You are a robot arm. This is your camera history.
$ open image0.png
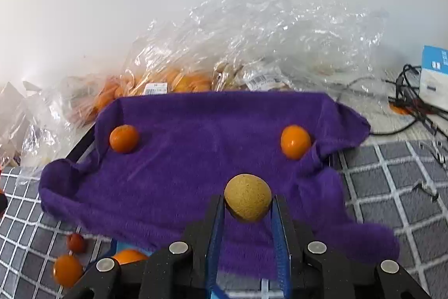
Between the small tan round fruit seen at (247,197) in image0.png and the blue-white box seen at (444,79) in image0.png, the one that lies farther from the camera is the blue-white box.
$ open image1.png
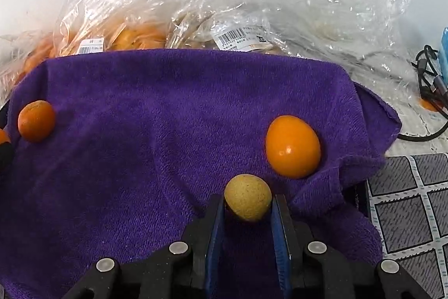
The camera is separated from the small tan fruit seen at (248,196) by 11 cm.
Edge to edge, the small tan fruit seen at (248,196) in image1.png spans 2 cm.
